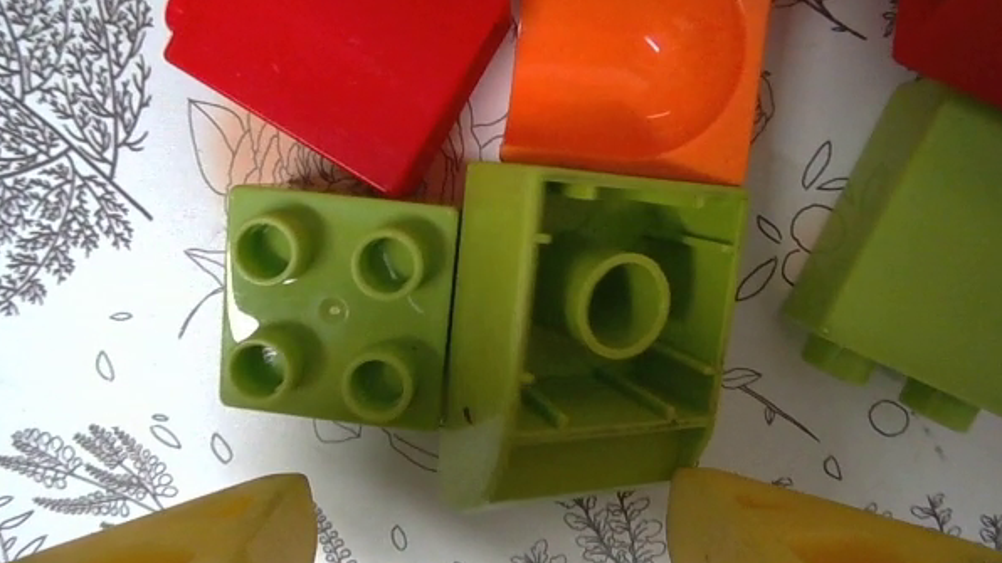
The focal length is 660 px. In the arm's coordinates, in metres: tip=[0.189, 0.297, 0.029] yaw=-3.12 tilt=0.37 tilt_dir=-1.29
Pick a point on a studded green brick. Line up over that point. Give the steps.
Studded green brick: pixel (342, 306)
Going straight down, the gripper lands at: (492, 501)
Error right in the picture ~ -0.020 m
Error up in the picture ~ 0.029 m
Picture right, in the arm's axes = (cos(yaw), sin(yaw)) = (cos(-3.12), sin(-3.12)) = (-1.000, -0.022)
Picture up, in the arm's axes = (-sin(yaw), cos(yaw)) = (0.022, -1.000)
Move = error right * picture right + error up * picture up = -0.020 * (-1.000, -0.022) + 0.029 * (0.022, -1.000) = (0.021, -0.029) m
New position = tip + move = (0.189, 0.297) + (0.021, -0.029) = (0.210, 0.268) m
Length of the move = sqrt(0.021**2 + (-0.029)**2) = 0.036 m
Lined up to begin with (within 0.02 m)? 0.036 >= 0.02, so no
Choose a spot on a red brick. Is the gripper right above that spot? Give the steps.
Red brick: pixel (337, 17)
Going straight down, the gripper lands at: (492, 501)
Error right in the picture ~ -0.020 m
Error up in the picture ~ 0.068 m
Picture right, in the arm's axes = (cos(yaw), sin(yaw)) = (cos(-3.12), sin(-3.12)) = (-1.000, -0.022)
Picture up, in the arm's axes = (-sin(yaw), cos(yaw)) = (0.022, -1.000)
Move = error right * picture right + error up * picture up = -0.020 * (-1.000, -0.022) + 0.068 * (0.022, -1.000) = (0.021, -0.068) m
New position = tip + move = (0.189, 0.297) + (0.021, -0.068) = (0.210, 0.229) m
Length of the move = sqrt(0.021**2 + (-0.068)**2) = 0.071 m
Lined up (within 0.02 m)? 0.071 >= 0.02, so no
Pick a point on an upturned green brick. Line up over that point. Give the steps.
Upturned green brick: pixel (589, 333)
Going straight down, the gripper lands at: (492, 501)
Error right in the picture ~ 0.014 m
Error up in the picture ~ 0.027 m
Picture right, in the arm's axes = (cos(yaw), sin(yaw)) = (cos(-3.12), sin(-3.12)) = (-1.000, -0.022)
Picture up, in the arm's axes = (-sin(yaw), cos(yaw)) = (0.022, -1.000)
Move = error right * picture right + error up * picture up = 0.014 * (-1.000, -0.022) + 0.027 * (0.022, -1.000) = (-0.013, -0.027) m
New position = tip + move = (0.189, 0.297) + (-0.013, -0.027) = (0.176, 0.270) m
Length of the move = sqrt((-0.013)**2 + (-0.027)**2) = 0.030 m
Lined up to begin with (within 0.02 m)? 0.030 >= 0.02, so no
